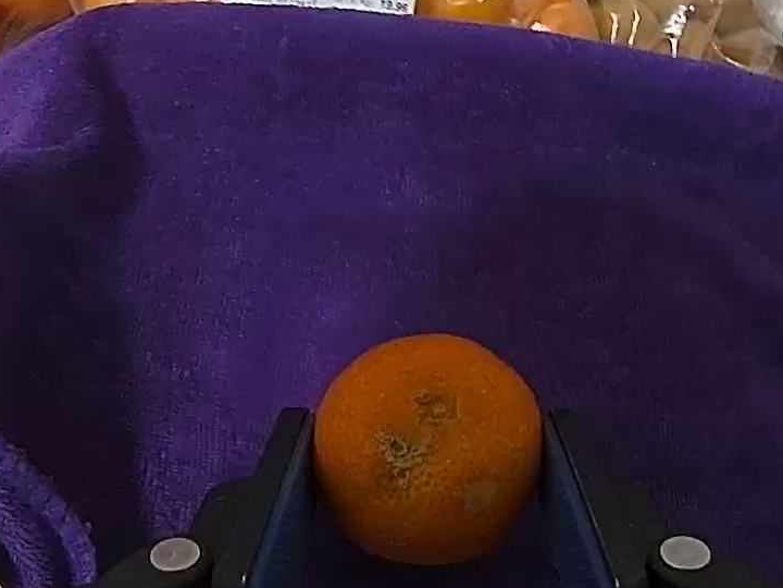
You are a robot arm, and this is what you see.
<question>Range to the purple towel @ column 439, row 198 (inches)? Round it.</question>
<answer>7 inches.</answer>
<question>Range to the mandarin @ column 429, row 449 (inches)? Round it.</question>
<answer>4 inches.</answer>
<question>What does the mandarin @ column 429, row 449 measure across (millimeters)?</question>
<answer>37 millimeters.</answer>
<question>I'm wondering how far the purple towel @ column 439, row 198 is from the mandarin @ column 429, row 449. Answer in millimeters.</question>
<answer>84 millimeters.</answer>
